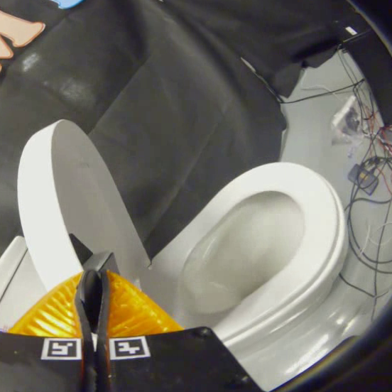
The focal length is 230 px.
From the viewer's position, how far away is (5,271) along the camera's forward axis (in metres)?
0.243

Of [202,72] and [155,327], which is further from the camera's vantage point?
[202,72]

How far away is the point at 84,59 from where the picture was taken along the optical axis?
0.535 metres

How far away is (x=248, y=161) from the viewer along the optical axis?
2.930 ft

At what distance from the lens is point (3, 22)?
0.335 meters

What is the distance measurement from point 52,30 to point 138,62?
1.041 feet

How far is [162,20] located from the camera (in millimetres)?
669

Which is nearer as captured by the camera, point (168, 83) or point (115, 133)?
point (115, 133)

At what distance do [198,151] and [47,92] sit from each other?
1.731 feet

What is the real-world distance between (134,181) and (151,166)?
0.074m

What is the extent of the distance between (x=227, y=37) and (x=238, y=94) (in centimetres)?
32.7

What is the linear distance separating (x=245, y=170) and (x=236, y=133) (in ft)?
0.525

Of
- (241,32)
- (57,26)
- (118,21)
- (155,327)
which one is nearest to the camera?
(155,327)

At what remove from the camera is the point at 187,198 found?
2.566 feet

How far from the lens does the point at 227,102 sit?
2.716ft

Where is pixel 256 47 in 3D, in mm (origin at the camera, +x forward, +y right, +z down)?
(838, 372, -727)

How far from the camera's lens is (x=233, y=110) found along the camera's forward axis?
0.844 meters

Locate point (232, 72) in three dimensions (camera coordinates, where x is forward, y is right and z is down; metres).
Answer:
(0.834, 0.207, -0.552)

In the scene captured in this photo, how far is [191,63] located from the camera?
74.3cm

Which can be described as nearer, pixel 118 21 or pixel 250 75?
pixel 118 21

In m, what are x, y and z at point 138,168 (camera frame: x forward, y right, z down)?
(0.676, -0.169, -0.094)

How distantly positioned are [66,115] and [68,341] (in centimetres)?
65.7

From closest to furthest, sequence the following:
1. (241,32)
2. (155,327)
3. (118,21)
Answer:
(155,327) < (118,21) < (241,32)
